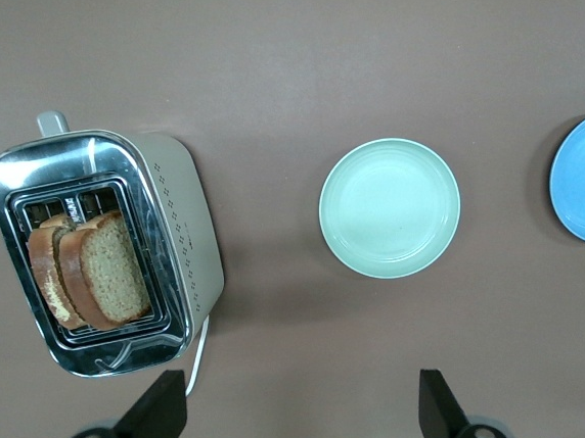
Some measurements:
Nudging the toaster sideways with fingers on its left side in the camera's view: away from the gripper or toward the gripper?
toward the gripper
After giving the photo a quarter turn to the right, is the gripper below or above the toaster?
below
